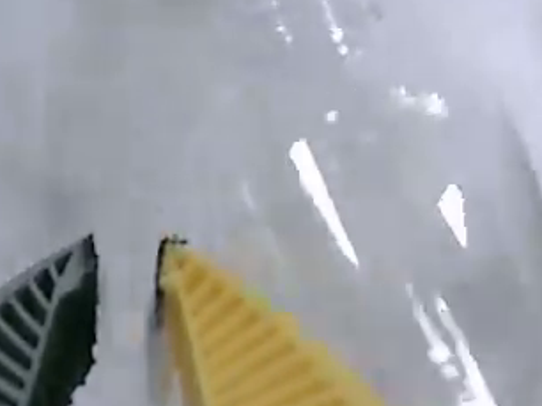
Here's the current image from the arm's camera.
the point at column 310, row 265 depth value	14 cm
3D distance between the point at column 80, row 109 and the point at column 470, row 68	6 cm
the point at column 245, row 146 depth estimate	13 cm
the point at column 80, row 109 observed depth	13 cm
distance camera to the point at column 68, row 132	13 cm
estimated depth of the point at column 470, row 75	14 cm
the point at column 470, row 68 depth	14 cm
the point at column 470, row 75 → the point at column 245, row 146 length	4 cm
